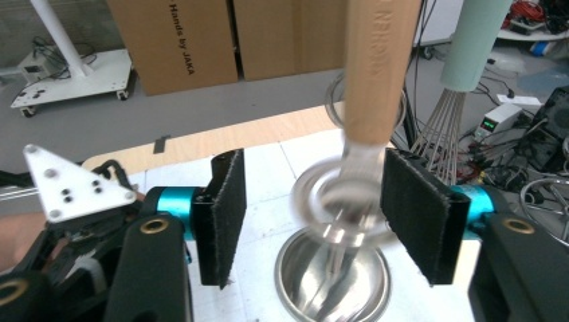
Q: Depth reading at pixel column 400, row 285 (cm)?
A: roughly 36.0 centimeters
Q: Could you check which is nearer to the camera, pixel column 489, row 164 or the wooden-handled metal utensil at pixel column 372, row 86?
A: the wooden-handled metal utensil at pixel column 372, row 86
Q: what depth is pixel column 258, row 293 at
(Unit: cm)
A: roughly 36.1 centimeters
Q: Determine whether pixel column 291, row 242 or pixel column 544, row 20 is closer to the camera.
A: pixel column 291, row 242
Q: Say the depth of pixel column 299, row 269. (Unit: cm)
A: roughly 37.6 centimeters
Q: In this picture, how far from the camera is pixel column 458, row 285 (cm)?
A: roughly 35.7 centimeters
Q: Could you work out the distance between pixel column 291, row 242 and the wooden-handled metal utensil at pixel column 372, row 86 (cm)?
A: roughly 27.6 centimeters
